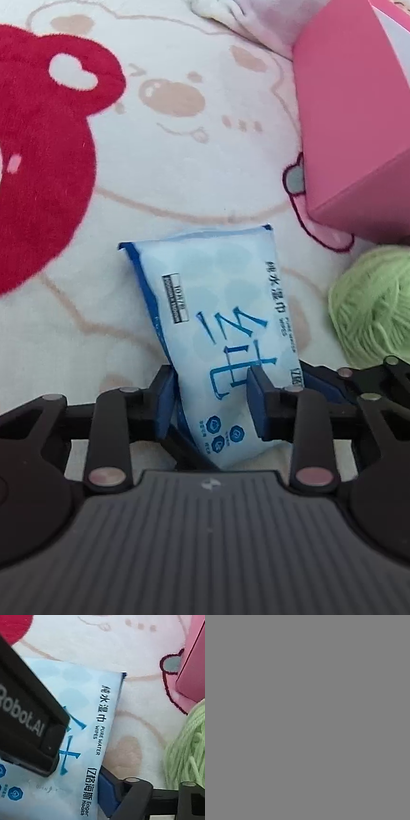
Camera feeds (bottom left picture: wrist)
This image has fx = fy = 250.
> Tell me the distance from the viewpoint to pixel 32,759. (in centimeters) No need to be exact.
7 cm
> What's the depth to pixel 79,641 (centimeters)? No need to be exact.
23 cm
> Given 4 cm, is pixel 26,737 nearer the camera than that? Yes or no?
no
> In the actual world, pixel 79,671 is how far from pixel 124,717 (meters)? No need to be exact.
0.05 m
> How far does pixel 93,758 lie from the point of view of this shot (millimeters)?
127 mm
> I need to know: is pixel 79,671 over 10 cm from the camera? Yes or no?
yes
